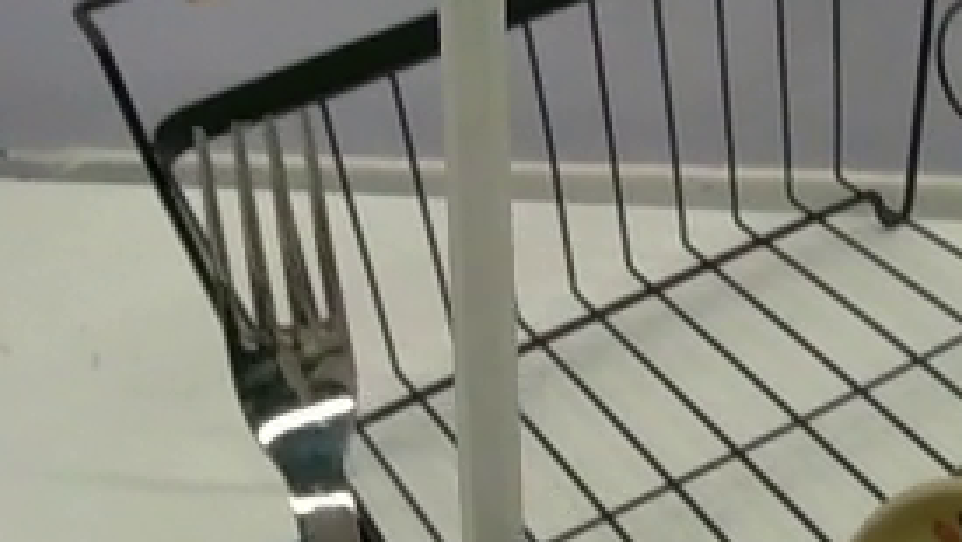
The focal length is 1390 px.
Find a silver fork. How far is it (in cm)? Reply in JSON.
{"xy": [295, 368], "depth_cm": 27.2}
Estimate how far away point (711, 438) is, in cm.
49.6
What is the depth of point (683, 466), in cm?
48.7
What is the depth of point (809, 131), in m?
0.594
